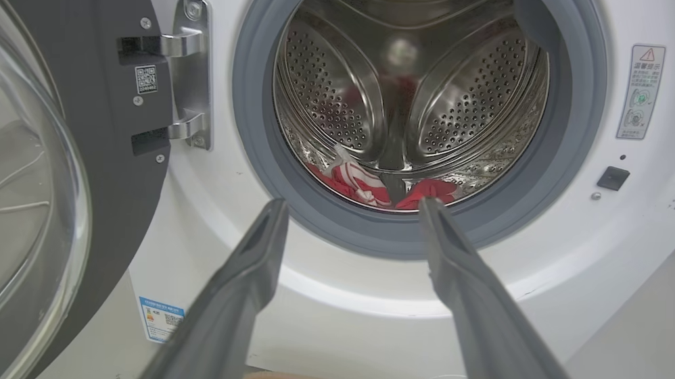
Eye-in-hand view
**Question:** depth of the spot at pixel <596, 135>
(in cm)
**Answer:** I'd say 28.9 cm.

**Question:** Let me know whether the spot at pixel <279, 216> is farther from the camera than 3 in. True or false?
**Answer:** True

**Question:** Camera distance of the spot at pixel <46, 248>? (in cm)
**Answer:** About 22.4 cm from the camera.

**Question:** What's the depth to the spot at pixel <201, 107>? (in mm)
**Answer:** Approximately 337 mm.

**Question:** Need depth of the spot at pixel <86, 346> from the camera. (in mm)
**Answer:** Roughly 566 mm from the viewpoint.

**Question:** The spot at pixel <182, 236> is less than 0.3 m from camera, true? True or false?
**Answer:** False

